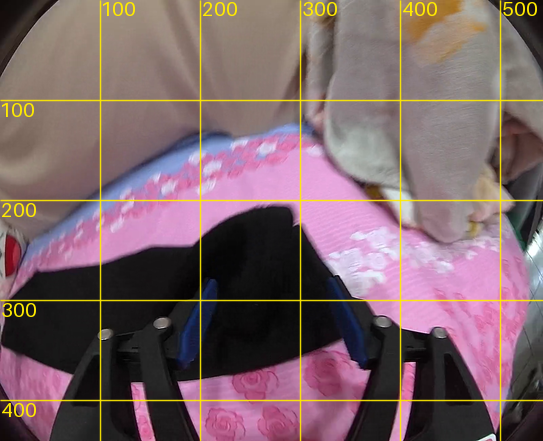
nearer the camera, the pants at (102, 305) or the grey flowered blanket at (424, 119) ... the grey flowered blanket
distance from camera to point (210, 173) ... 36.5 centimeters
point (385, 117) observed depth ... 23.5 centimeters
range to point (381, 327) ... 6.8 centimeters
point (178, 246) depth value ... 25.9 centimeters
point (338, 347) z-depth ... 14.5 centimeters
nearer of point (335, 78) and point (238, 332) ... point (238, 332)
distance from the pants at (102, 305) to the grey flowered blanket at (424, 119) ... 47.7 centimeters
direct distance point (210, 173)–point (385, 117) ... 30.4 centimeters
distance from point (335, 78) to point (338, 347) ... 32.7 centimeters
